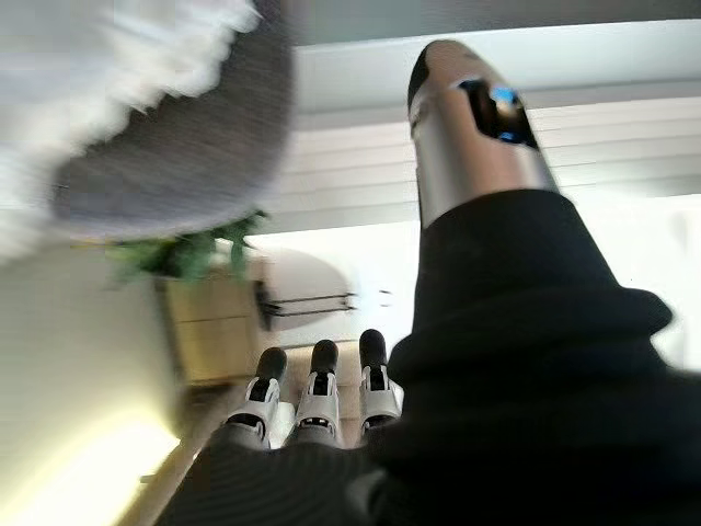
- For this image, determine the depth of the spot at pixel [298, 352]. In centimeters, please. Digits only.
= 181.6
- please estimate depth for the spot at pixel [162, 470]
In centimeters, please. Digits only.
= 97.2
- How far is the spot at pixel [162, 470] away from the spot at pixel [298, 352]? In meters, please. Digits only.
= 0.899
